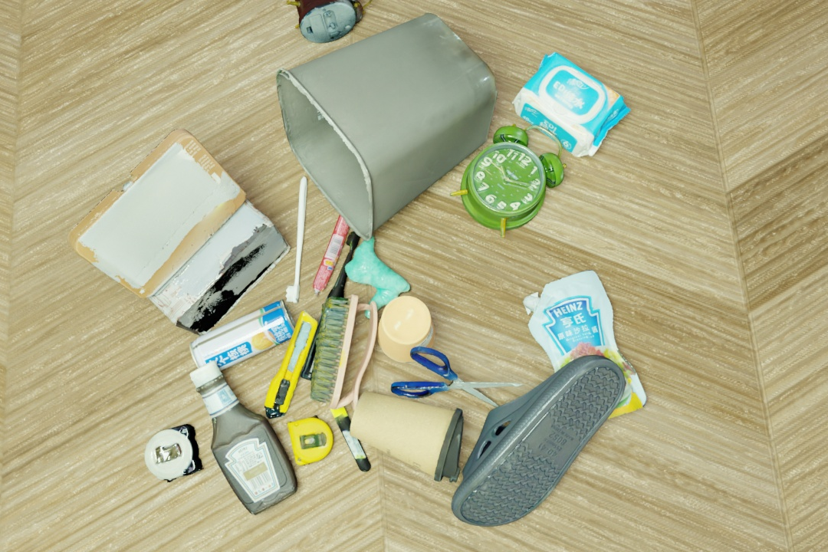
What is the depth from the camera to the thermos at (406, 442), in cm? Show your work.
Edge pixels: (350, 425), (460, 448)
True span across the line of sight ≈ 14.1 cm
Span in pixels = √((460 - 350)² + (448 - 425)²) = 112 px
Focal length ≈ 700 px
Depth = focal length × true span / span in pixels = 700 × 14.1 / 112 = 88.1 cm
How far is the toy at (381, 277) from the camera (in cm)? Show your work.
Edge pixels: (357, 246), (397, 297)
True span across the line of sight ≈ 8.7 cm
Span in pixels = √((397 - 357)² + (297 - 246)²) = 65 px
Depth = focal length × true span / span in pixels = 700 × 8.7 / 65 = 93.7 cm
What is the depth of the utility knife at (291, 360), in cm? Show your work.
Edge pixels: (309, 315), (271, 418)
True span across the line of sight ≈ 14.3 cm
Span in pixels = √((309 - 271)² + (418 - 315)²) = 110 px
Depth = focal length × true span / span in pixels = 700 × 14.3 / 110 = 91.0 cm
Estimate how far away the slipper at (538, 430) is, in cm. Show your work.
Edge pixels: (593, 356), (467, 523)
True span across the line of sight ≈ 26.1 cm
Span in pixels = √((593 - 467)² + (523 - 356)²) = 209 px
Depth = focal length × true span / span in pixels = 700 × 26.1 / 209 = 87.4 cm
